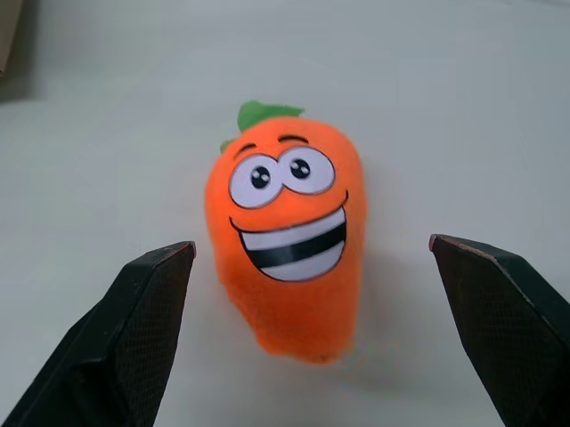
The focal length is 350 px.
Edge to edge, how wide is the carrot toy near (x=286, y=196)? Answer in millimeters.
58 millimeters
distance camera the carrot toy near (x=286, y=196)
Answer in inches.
4.8 inches
